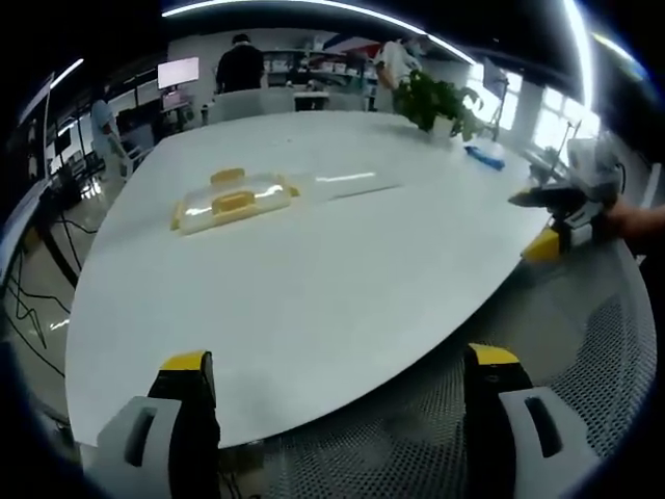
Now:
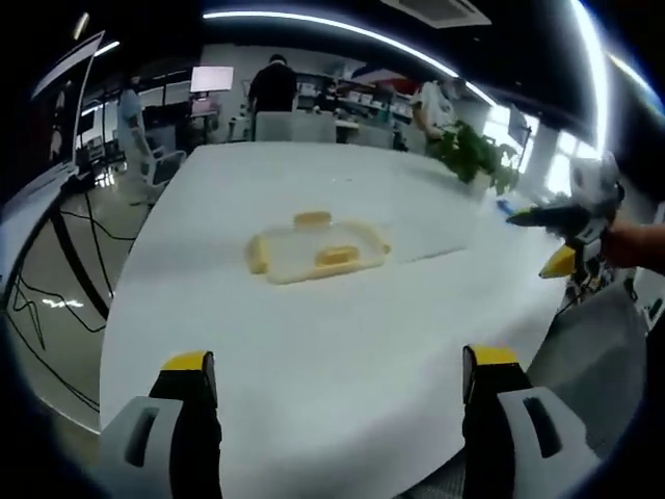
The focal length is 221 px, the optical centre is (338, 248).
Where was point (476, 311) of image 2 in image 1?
[395, 246]
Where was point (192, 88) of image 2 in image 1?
[160, 85]
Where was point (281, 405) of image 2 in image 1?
[162, 332]
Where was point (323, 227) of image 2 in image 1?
[236, 181]
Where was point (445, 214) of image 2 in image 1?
[389, 158]
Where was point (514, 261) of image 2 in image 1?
[472, 199]
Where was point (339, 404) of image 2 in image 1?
[203, 334]
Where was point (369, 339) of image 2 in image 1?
[247, 274]
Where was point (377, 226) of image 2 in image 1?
[299, 174]
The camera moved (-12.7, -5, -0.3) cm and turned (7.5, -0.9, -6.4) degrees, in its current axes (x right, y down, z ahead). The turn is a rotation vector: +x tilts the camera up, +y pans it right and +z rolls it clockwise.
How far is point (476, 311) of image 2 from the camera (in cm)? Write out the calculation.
In image 1: (395, 246)
Lens distortion: too large to triangulate
Depth by eye ≈ 26.3 cm
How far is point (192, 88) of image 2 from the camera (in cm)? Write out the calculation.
In image 1: (160, 85)
Lens distortion: too large to triangulate
Depth by eye ≈ 162.9 cm
